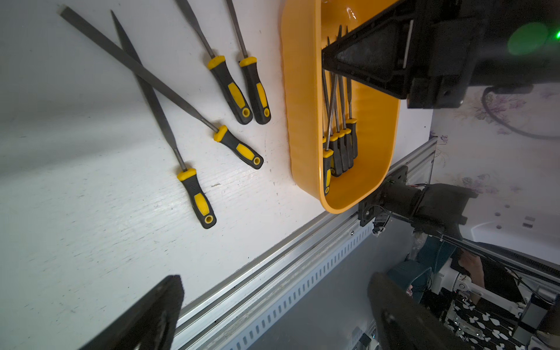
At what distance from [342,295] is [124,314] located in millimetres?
492

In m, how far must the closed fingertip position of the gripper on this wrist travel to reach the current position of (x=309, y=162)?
0.139

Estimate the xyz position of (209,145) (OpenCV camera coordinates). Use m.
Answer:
(-0.066, -0.025, 0.194)

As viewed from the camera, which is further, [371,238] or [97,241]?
[371,238]

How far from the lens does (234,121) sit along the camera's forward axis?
20.4 cm

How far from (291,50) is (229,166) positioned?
5.11 inches

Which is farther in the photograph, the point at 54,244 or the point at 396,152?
the point at 396,152

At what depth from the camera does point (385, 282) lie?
83 mm

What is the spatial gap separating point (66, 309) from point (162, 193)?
0.110m

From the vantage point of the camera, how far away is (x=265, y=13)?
0.197m

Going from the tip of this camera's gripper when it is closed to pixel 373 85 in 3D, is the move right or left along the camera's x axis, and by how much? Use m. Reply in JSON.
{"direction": "right", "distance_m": 0.082}

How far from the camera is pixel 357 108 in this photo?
312 millimetres

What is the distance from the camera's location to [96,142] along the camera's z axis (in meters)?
0.144

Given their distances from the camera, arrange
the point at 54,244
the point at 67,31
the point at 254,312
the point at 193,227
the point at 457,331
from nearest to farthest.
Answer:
the point at 67,31 → the point at 54,244 → the point at 193,227 → the point at 254,312 → the point at 457,331

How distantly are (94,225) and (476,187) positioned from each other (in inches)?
33.28

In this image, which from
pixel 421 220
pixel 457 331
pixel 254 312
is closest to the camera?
pixel 254 312

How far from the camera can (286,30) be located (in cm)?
19.9

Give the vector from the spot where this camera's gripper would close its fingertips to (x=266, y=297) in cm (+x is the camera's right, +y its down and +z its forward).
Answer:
(-1.6, 12.7, 20.2)

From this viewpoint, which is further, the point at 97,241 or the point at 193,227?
the point at 193,227

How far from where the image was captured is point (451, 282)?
40.54 inches

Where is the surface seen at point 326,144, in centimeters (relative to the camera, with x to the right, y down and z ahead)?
(7.1, -3.7, 28.1)

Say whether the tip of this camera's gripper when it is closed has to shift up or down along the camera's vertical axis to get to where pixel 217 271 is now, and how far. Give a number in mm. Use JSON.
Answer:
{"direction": "down", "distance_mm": 61}

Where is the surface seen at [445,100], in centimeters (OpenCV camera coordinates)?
(10.9, -4.4, 12.7)

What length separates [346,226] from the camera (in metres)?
0.395

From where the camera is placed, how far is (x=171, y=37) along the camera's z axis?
15.6 centimetres

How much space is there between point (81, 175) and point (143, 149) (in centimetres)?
4.3

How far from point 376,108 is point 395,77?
152mm
